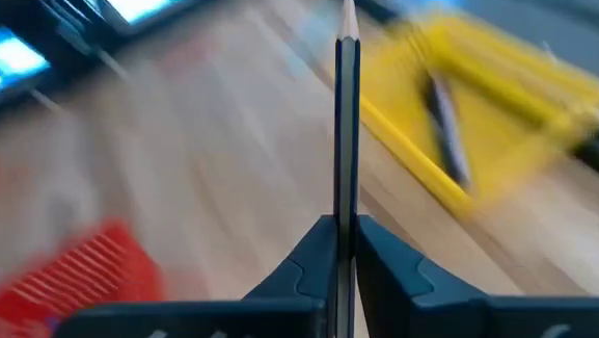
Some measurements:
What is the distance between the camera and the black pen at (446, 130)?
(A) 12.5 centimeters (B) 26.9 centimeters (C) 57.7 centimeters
(B) 26.9 centimeters
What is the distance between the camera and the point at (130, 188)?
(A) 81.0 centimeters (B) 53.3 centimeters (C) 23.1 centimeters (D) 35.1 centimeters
(D) 35.1 centimeters
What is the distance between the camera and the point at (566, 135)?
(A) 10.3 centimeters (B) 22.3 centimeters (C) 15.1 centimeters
(B) 22.3 centimeters
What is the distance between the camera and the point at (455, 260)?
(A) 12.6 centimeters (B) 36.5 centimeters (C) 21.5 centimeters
(C) 21.5 centimeters
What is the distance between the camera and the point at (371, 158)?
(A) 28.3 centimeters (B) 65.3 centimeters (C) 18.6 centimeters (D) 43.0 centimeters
(A) 28.3 centimeters
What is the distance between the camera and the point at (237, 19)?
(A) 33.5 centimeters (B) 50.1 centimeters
(B) 50.1 centimeters
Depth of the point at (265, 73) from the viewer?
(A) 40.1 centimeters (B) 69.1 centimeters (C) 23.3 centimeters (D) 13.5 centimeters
(A) 40.1 centimeters
